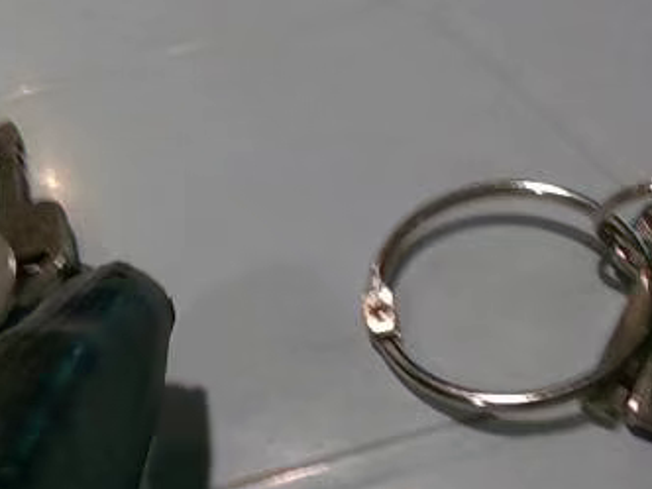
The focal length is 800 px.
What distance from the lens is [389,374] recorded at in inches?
4.44

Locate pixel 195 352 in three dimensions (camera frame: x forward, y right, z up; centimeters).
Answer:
(11.9, -2.0, -1.6)

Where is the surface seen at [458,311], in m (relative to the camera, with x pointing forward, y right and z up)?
(0.119, 0.020, -0.010)

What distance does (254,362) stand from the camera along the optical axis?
0.382 feet

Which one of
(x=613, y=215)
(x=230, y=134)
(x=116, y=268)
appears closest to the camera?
(x=116, y=268)

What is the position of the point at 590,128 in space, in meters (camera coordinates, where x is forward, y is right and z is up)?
(0.146, 0.049, 0.021)

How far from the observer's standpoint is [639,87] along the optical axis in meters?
0.153

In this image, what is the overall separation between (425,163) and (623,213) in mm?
36

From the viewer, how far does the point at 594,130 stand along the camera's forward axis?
0.476ft

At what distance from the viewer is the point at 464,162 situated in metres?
0.143

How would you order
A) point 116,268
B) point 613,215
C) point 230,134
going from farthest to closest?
point 230,134 → point 613,215 → point 116,268

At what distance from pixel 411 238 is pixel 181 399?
1.78 inches

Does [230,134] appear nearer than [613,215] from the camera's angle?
No

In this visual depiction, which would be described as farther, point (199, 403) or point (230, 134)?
point (230, 134)

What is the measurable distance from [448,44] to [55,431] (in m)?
0.128

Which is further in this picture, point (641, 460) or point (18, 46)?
point (18, 46)

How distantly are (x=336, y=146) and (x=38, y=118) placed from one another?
6.3 cm

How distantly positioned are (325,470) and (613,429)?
0.039 metres

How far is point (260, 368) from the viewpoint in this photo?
11.6 centimetres

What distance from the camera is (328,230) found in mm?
133

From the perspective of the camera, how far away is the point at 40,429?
0.215ft

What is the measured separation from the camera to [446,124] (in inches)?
5.93
